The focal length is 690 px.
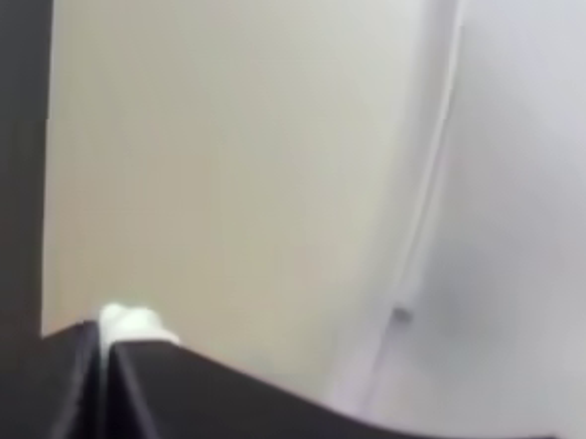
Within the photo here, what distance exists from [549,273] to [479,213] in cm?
7.6

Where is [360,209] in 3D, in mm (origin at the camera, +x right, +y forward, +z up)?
(61, 617, 8)

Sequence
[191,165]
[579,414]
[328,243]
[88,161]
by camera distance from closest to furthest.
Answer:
1. [579,414]
2. [328,243]
3. [191,165]
4. [88,161]

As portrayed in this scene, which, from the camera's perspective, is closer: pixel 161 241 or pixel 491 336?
pixel 491 336

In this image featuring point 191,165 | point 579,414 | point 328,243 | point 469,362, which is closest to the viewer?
point 579,414

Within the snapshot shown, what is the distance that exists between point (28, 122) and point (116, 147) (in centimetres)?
15.7

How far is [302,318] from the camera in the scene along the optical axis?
0.692 metres

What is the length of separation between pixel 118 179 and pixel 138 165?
5.0cm

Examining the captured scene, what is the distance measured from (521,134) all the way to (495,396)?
0.721ft

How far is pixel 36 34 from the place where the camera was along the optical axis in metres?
0.848

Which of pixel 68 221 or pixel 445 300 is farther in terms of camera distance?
pixel 68 221

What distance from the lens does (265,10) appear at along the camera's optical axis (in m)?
0.635

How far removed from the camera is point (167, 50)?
739 mm

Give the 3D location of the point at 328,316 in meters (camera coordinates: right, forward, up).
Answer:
(0.037, 0.668, -0.094)

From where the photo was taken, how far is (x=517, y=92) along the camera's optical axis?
501 millimetres

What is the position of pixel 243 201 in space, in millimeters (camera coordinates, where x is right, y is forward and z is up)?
(-51, 712, 19)

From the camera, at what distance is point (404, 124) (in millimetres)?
568

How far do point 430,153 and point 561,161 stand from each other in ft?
0.378

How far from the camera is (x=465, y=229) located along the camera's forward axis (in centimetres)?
55.7

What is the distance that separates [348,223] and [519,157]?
0.588 feet

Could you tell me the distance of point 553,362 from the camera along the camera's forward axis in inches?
20.61

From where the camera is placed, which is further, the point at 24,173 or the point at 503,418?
the point at 24,173

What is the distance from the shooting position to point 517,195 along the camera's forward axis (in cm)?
52.0
